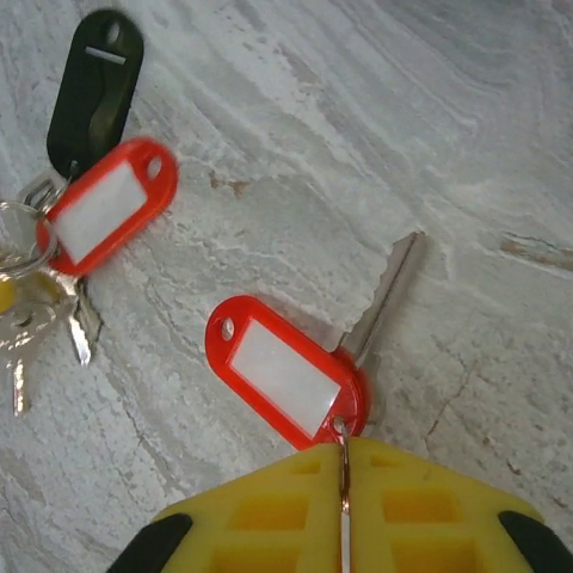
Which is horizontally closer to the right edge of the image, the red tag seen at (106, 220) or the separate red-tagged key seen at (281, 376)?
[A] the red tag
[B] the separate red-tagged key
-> B
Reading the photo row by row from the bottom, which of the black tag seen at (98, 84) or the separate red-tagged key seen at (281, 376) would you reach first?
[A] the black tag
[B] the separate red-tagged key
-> B
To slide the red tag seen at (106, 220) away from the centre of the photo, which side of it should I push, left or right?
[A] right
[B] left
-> A
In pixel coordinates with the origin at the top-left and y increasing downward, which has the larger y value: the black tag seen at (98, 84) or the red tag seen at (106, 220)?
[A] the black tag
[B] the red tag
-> B
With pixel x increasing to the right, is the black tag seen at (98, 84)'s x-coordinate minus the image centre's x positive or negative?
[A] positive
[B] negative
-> B
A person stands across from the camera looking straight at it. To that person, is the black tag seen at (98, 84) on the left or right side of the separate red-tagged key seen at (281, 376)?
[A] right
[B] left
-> A
